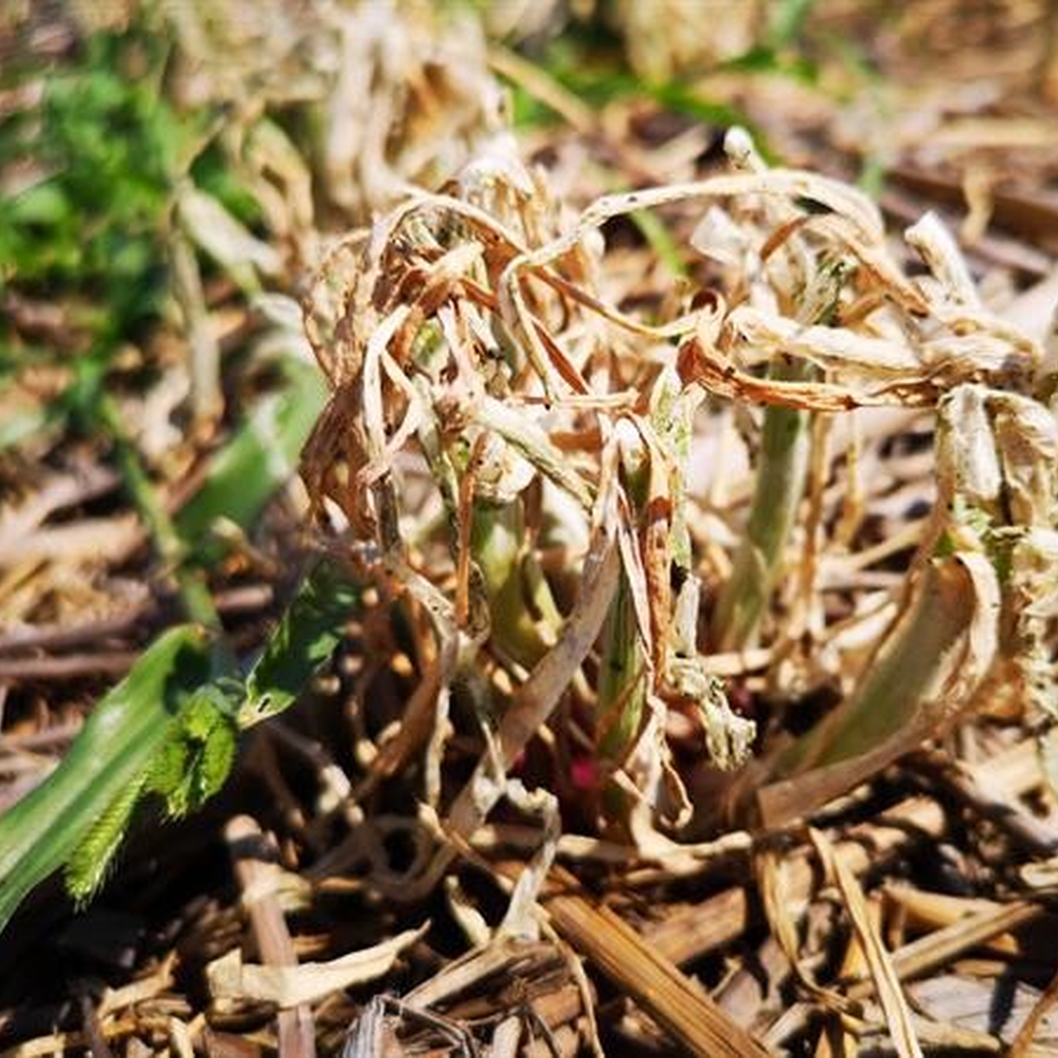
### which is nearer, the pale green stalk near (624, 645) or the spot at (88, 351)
the pale green stalk near (624, 645)

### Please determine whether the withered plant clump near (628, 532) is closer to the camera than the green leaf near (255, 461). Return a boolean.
true

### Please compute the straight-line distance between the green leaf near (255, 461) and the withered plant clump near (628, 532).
14.7 centimetres

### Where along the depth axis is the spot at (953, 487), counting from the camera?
36.1 centimetres

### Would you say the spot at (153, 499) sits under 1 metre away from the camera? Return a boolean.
true

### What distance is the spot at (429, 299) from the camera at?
35.4 centimetres

